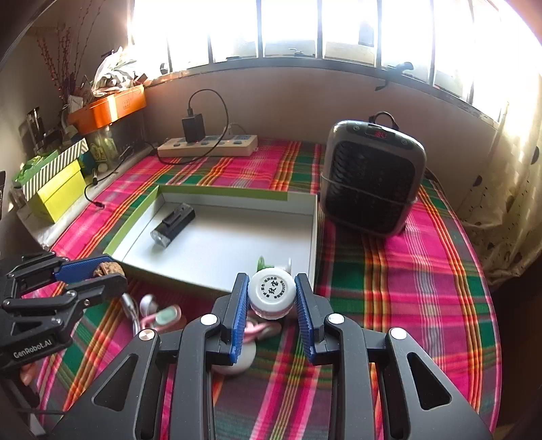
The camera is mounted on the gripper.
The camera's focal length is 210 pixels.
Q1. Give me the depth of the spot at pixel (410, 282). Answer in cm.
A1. 19.7 cm

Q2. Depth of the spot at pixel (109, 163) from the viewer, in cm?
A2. 45.6 cm

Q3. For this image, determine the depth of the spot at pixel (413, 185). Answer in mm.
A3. 179 mm

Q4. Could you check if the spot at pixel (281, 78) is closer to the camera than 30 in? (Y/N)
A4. Y

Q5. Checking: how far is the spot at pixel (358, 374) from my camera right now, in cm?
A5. 4.9 cm

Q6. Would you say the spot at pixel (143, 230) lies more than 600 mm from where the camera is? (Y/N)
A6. N

